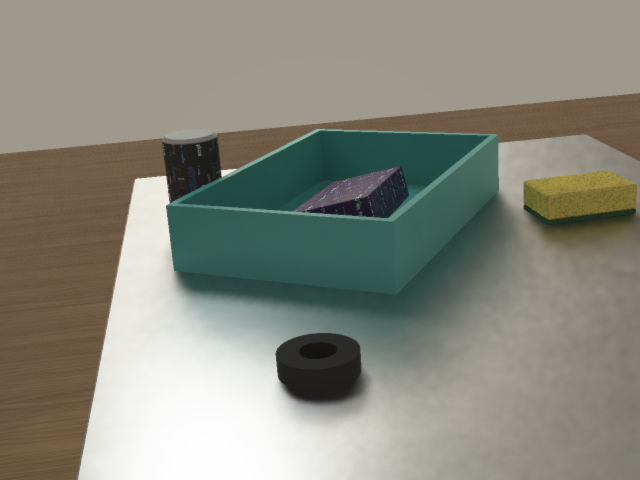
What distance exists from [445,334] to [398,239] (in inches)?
5.01

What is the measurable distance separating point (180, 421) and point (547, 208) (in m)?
0.555

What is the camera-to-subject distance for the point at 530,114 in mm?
5658

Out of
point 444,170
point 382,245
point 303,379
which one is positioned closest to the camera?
point 303,379

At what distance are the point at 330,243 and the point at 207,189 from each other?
0.650ft

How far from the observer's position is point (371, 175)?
1.138 metres

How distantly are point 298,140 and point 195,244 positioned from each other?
31.3 centimetres

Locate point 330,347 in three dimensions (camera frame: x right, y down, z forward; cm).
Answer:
(0.9, 8.9, 79.4)

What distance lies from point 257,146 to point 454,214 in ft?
14.139

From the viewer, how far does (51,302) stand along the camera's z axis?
10.673 feet

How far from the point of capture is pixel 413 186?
50.92 inches

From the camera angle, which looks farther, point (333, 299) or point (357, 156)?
point (357, 156)

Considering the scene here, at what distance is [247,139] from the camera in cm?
553.5

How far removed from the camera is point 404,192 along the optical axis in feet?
3.726

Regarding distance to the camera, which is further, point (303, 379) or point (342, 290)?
point (342, 290)

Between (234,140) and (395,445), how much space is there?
4948mm

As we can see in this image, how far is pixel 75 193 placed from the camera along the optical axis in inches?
182.19

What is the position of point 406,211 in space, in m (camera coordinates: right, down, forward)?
(0.085, -0.028, 0.944)

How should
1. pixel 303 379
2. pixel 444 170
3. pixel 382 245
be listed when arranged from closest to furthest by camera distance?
pixel 303 379
pixel 382 245
pixel 444 170

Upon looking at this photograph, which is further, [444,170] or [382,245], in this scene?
[444,170]

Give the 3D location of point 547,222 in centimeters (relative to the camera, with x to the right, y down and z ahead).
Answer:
(26.3, -2.0, 110.6)

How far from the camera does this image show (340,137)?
52.11 inches

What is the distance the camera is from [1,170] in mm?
5209
